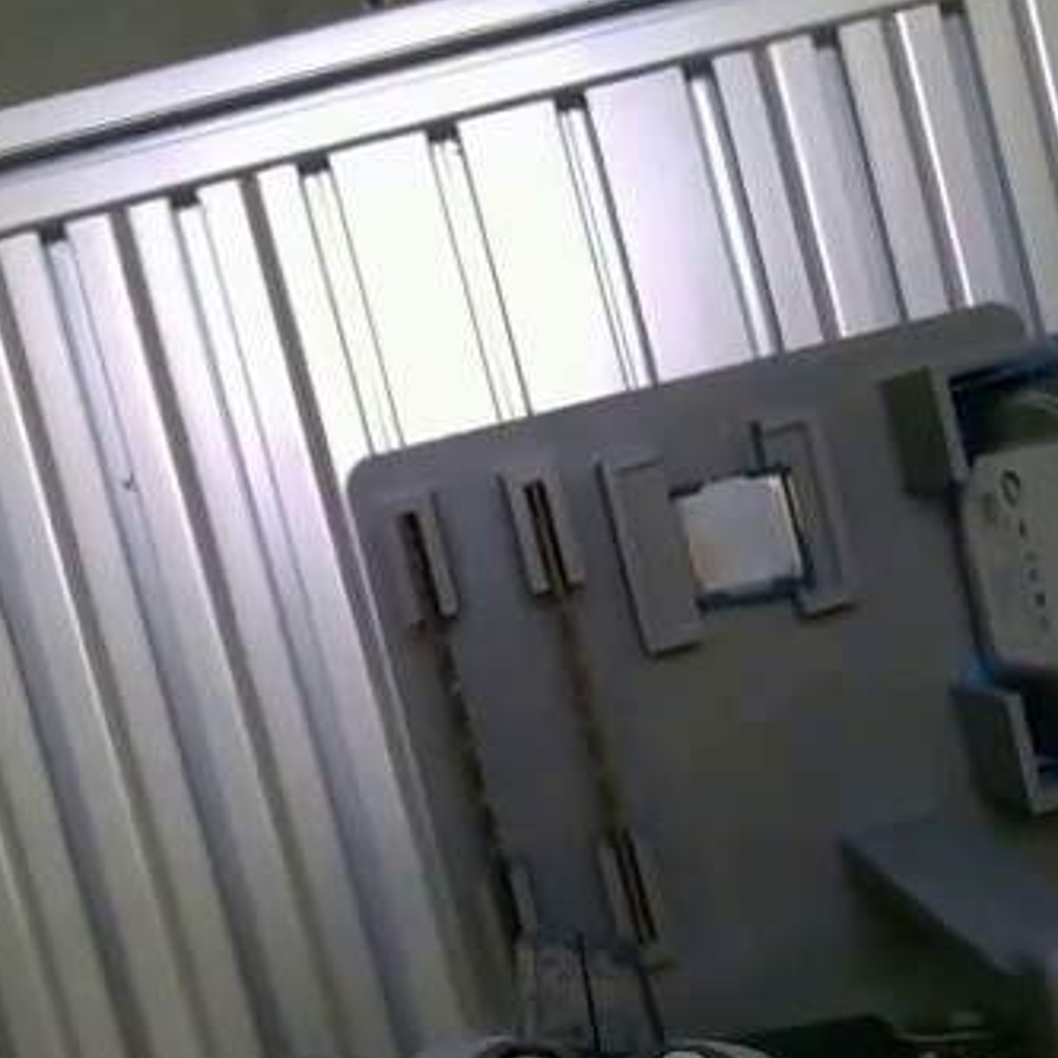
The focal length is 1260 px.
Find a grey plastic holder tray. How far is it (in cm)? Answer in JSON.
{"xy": [773, 725], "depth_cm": 37.2}
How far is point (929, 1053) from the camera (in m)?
0.325
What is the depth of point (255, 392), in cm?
37.2
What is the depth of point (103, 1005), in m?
0.376
